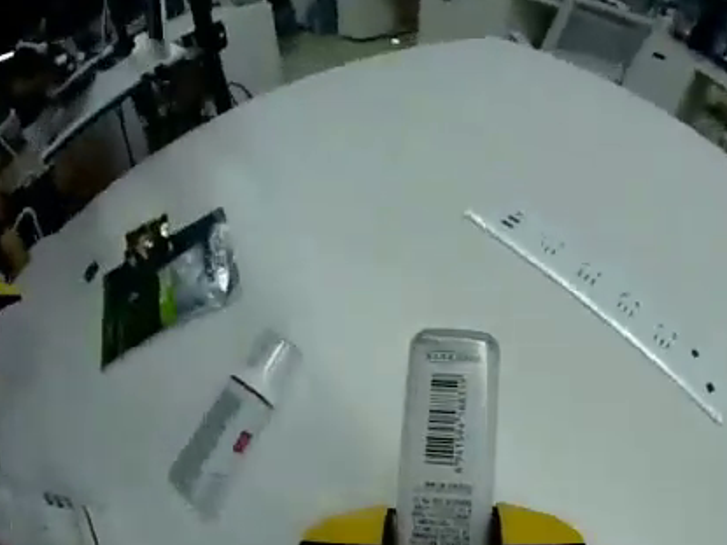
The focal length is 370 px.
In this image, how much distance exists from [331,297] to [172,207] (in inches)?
10.03

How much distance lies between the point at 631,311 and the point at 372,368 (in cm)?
21.5

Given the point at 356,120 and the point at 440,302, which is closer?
the point at 440,302

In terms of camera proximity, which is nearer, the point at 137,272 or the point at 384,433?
the point at 384,433

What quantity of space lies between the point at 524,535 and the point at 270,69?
2115mm

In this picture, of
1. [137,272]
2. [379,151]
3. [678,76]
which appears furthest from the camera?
[678,76]

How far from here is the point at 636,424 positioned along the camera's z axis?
18.6 cm

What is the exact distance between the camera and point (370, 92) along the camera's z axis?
20.75 inches

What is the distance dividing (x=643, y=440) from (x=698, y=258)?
0.771 feet

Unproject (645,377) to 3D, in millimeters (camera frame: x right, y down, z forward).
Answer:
(206, 72, 207)

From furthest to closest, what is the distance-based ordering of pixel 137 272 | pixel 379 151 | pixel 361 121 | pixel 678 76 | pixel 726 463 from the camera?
pixel 678 76, pixel 361 121, pixel 379 151, pixel 137 272, pixel 726 463

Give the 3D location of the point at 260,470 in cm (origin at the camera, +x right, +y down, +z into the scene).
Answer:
(-7.2, 11.9, 20.5)

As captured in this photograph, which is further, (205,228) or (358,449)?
(205,228)

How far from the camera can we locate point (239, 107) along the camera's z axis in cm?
55.6

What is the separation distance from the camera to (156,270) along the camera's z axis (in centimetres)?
32.7

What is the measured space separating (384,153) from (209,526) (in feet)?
1.259

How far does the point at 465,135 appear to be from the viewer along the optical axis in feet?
1.379

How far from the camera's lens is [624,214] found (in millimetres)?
318

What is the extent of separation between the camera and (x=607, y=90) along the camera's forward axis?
562 mm

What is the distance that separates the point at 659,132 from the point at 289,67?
2.998 metres

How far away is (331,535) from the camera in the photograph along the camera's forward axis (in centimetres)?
7.7

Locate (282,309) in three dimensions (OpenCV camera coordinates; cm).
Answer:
(-6.3, 2.6, 28.1)

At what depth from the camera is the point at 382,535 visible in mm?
76
